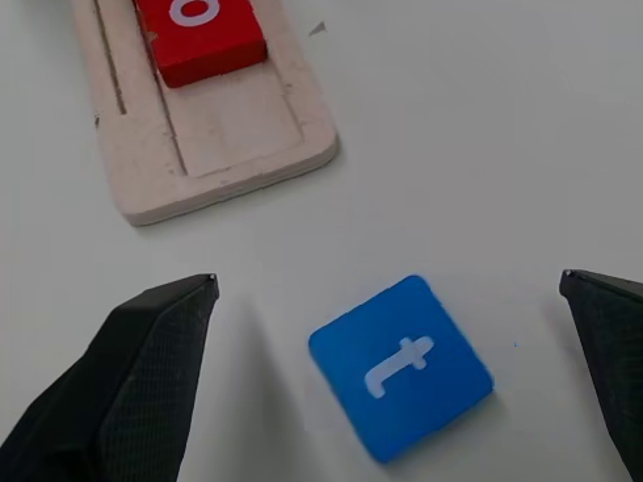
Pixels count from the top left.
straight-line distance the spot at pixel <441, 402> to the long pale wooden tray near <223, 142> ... 3.4 inches
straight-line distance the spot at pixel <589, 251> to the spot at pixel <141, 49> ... 5.4 inches
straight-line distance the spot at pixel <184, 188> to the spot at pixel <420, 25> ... 3.5 inches
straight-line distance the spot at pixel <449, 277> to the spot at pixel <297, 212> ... 1.7 inches
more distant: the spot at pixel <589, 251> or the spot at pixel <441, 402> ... the spot at pixel <589, 251>
